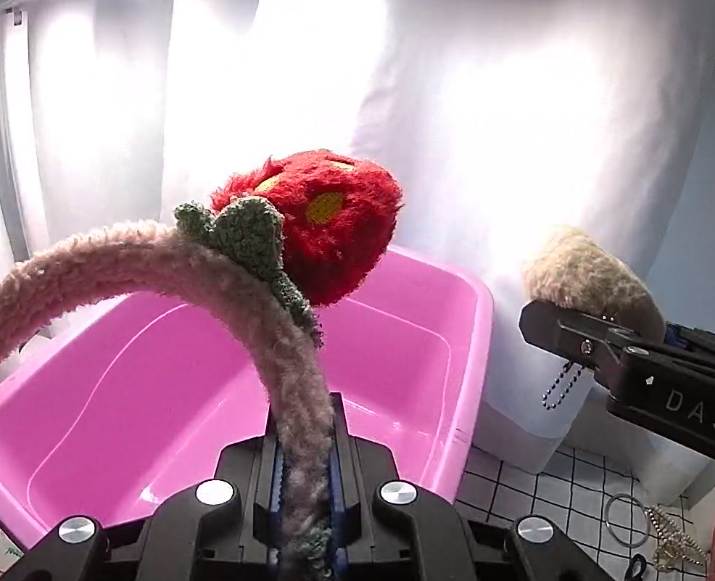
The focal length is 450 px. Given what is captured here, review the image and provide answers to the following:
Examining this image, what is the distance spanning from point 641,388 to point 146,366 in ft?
1.088

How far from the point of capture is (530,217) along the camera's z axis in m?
0.349

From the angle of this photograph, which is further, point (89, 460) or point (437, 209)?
point (437, 209)

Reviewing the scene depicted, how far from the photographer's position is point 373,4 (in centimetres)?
29.4

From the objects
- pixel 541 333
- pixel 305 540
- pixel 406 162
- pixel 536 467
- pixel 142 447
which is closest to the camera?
pixel 305 540

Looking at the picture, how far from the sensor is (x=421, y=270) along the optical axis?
39.4 centimetres

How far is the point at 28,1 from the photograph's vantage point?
0.235m

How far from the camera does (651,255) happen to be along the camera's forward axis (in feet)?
0.935

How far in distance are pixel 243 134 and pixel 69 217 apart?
0.708 ft

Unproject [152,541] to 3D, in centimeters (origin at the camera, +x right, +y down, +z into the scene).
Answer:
(-3.3, 4.2, 5.9)

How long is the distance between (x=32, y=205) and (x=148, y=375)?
8.57 inches

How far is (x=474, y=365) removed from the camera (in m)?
0.292

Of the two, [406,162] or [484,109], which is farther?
[406,162]

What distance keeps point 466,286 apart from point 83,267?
331 mm

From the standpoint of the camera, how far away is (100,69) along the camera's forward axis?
0.372 meters

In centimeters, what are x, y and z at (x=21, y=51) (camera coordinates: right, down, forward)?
(-28.8, -21.6, 26.5)

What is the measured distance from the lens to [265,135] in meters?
0.378

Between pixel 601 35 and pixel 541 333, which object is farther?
pixel 601 35

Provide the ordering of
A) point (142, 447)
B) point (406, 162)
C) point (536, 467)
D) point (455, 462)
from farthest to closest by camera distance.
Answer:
1. point (536, 467)
2. point (406, 162)
3. point (142, 447)
4. point (455, 462)

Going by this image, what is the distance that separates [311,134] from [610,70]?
0.248 m

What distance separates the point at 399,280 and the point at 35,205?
36.7 cm

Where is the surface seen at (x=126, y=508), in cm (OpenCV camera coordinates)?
(-19.8, 19.3, 31.8)

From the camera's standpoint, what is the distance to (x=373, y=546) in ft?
0.222
